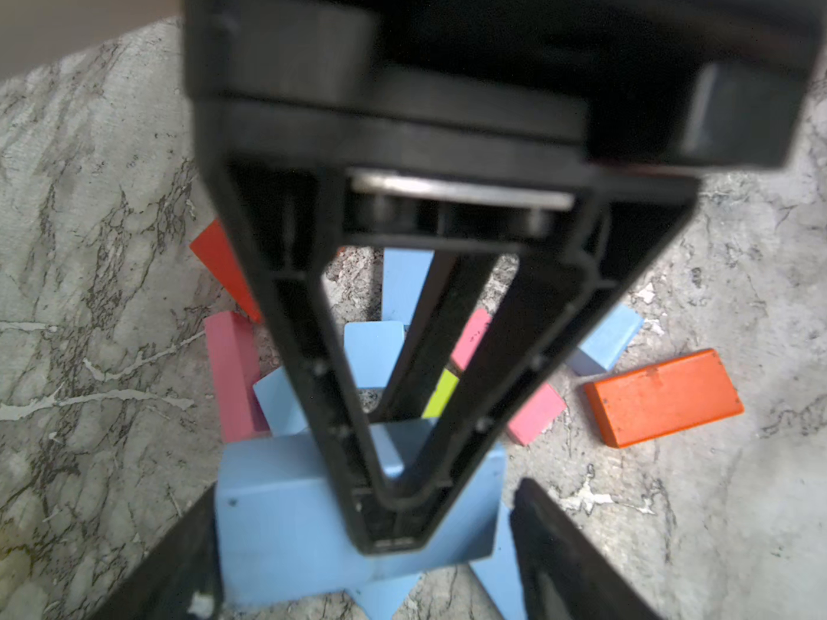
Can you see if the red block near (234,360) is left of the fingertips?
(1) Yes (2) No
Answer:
(1)
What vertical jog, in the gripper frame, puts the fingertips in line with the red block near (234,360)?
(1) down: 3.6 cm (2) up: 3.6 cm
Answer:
(1)
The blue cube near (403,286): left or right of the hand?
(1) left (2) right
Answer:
(2)
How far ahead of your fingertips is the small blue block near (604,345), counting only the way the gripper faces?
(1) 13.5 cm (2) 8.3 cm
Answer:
(2)
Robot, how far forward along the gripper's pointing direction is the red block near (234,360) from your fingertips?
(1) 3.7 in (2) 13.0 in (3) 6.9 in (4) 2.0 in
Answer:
(1)
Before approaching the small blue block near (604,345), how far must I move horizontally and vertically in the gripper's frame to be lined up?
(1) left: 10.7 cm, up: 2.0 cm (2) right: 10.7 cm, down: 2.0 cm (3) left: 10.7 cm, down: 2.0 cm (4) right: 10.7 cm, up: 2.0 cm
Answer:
(2)
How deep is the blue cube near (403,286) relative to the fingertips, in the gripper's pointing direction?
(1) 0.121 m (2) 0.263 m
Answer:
(1)
